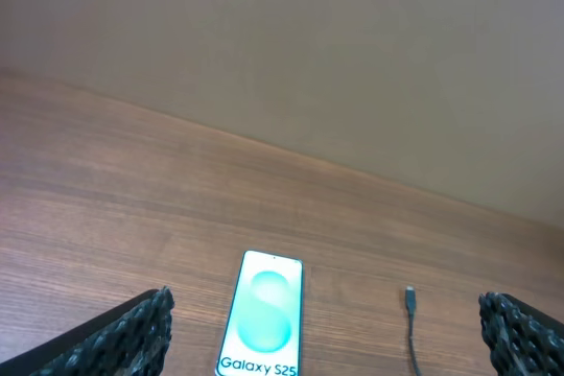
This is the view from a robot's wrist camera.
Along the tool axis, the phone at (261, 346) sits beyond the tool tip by 14 centimeters.
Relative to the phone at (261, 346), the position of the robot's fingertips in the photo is higher.
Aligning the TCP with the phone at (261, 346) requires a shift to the left.
